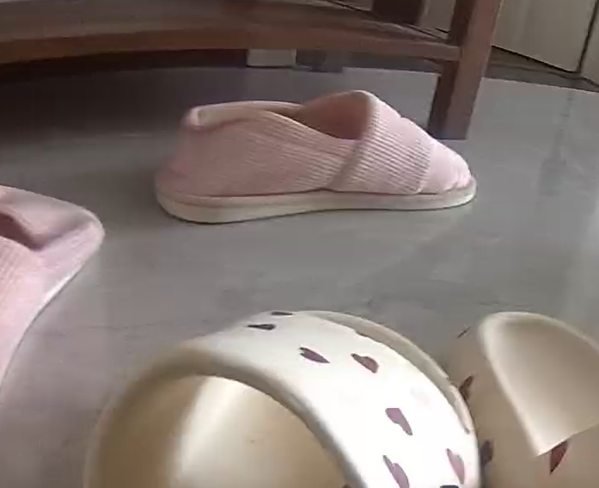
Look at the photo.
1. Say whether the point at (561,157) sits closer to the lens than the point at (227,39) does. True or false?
False.
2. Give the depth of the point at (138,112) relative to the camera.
Maybe 61.4 cm.
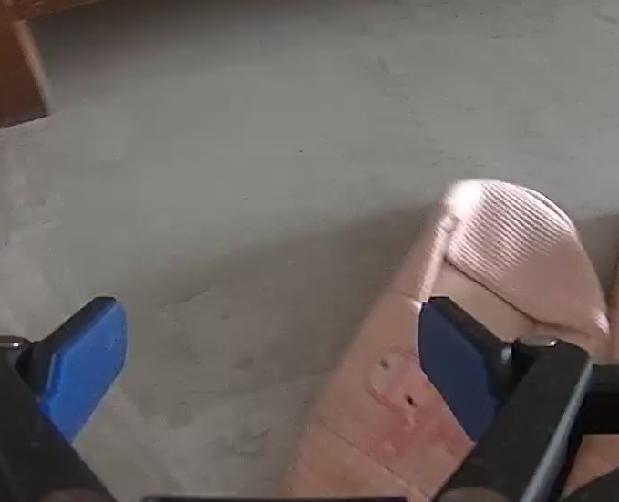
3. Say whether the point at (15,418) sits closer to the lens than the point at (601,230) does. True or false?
True.
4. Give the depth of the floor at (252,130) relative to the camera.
Maybe 42.0 cm.
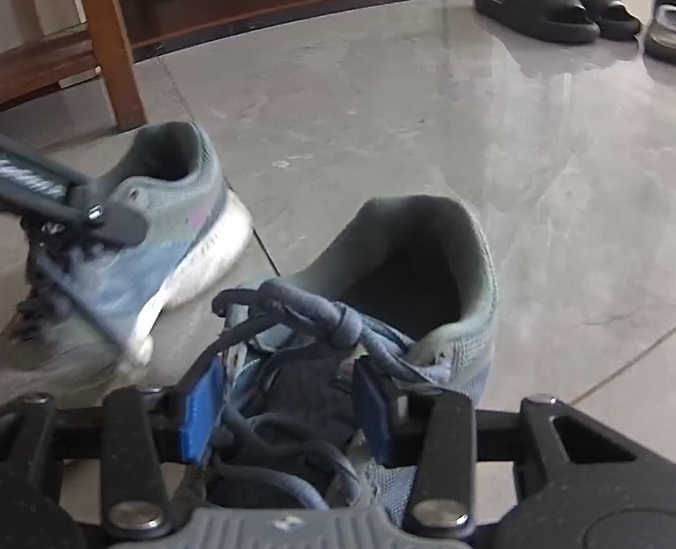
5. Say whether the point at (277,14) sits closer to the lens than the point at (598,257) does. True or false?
False.
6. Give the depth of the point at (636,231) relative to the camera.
Maybe 31.8 cm.
